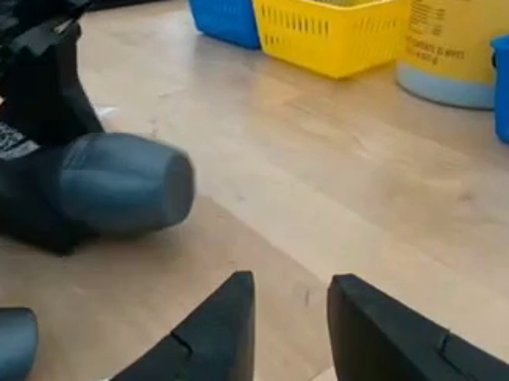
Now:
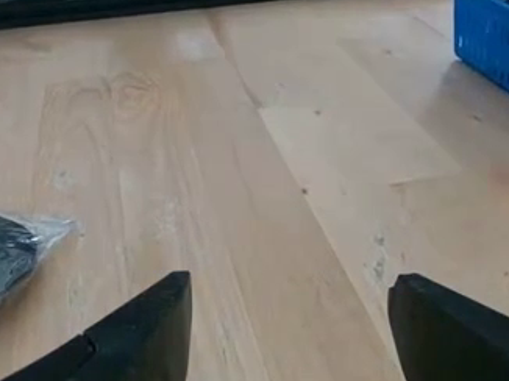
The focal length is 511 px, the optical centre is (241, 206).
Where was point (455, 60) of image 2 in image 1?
[198, 34]
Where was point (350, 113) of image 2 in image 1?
[123, 70]
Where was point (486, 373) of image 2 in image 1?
on the gripper
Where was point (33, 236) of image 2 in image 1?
out of view
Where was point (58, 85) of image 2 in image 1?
out of view
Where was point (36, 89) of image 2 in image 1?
out of view
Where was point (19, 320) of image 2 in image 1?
out of view
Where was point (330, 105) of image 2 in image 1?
[107, 68]
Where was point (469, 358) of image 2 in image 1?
on the gripper
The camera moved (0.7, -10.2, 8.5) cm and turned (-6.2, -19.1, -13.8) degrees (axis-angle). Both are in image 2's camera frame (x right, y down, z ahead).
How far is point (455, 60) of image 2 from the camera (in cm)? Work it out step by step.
Same point in image 1: (198, 34)
Lens distortion: small
Without the rotation = (198, 34) rotated by (6.2, 19.1, 13.8) degrees = (426, -23)
Disparity in y = -23 - 60 = -83 px
Pixels from centre = -23 - 206 = -229 px
Depth = (focal length * move down - pixels from centre * move ahead) / disparity = (511 * (-10.2) - (-229) * 8.5) / (-83) = (-5212.2 - (-1946.5)) / (-83) = -3265.7 / (-83) = 39.3 cm
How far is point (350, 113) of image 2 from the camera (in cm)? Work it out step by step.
Same point in image 1: (123, 70)
Lens distortion: small
Without the rotation = (123, 70) rotated by (6.2, 19.1, 13.8) degrees = (337, 6)
Disparity in y = 6 - 113 = -107 px
Pixels from centre = 6 - 206 = -200 px
Depth = (focal length * move down - pixels from centre * move ahead) / disparity = (511 * (-10.2) - (-200) * 8.5) / (-107) = (-5212.2 - (-1700)) / (-107) = -3512.2 / (-107) = 32.8 cm
